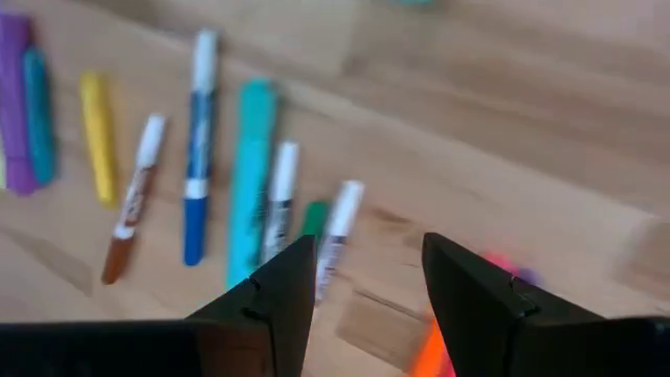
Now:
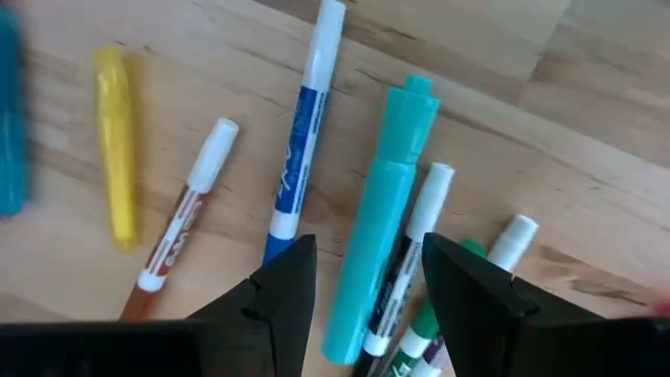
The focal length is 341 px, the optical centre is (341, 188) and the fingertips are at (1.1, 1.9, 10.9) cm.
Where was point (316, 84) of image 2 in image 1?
[200, 88]
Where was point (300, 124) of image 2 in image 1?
[195, 116]
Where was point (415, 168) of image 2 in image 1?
[266, 145]
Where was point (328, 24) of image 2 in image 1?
[201, 48]
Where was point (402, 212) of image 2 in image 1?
[260, 179]
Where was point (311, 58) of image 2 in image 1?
[195, 71]
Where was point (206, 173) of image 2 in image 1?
[146, 152]
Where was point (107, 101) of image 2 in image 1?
[88, 106]
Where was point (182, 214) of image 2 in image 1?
[134, 181]
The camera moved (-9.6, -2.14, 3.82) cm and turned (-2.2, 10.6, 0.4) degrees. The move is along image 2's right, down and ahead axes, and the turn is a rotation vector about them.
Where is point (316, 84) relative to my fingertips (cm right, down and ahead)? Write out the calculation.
In image 1: (200, 88)
Lens distortion: small
With the camera's turn undone = (200, 88) rotated by (2.2, -10.6, -0.4) degrees = (116, 64)
Disparity in x = 116 - 316 = -200 px
Pixels from centre = 116 - 341 = -225 px
Depth = (focal length * move right - pixels from centre * move ahead) / disparity = (341 * (-9.6) - (-225) * 3.82) / (-200) = (-3273.6 - (-859.5)) / (-200) = -2414.1 / (-200) = 12.1 cm
Right of the camera = (x - centre x) * depth / focal length = (316 - 341) * 12.1 / 341 = -0.9 cm
Down from the camera = (y - centre y) * depth / focal length = (84 - 188) * 12.1 / 341 = -3.7 cm
Offset = (right, down, depth) - fingertips = (-0.9, -3.7, 12.1) - (1.1, 1.9, 10.9) = (-2.0, -5.6, 1.2) cm
Would closing now pinch that exact spot? no
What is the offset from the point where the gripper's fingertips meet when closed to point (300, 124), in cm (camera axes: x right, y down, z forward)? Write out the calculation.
In image 1: (195, 116)
Lens distortion: small
With the camera's turn undone = (195, 116) rotated by (2.2, -10.6, -0.4) degrees = (110, 95)
Disparity in x = 110 - 300 = -190 px
Pixels from centre = 110 - 341 = -231 px
Depth = (focal length * move right - pixels from centre * move ahead) / disparity = (341 * (-9.6) - (-231) * 3.82) / (-190) = (-3273.6 - (-882.42)) / (-190) = -2391.18 / (-190) = 12.6 cm
Right of the camera = (x - centre x) * depth / focal length = (300 - 341) * 12.6 / 341 = -1.5 cm
Down from the camera = (y - centre y) * depth / focal length = (124 - 188) * 12.6 / 341 = -2.4 cm
Offset = (right, down, depth) - fingertips = (-1.5, -2.4, 12.6) - (1.1, 1.9, 10.9) = (-2.6, -4.3, 1.7) cm
Would closing now pinch that exact spot? no
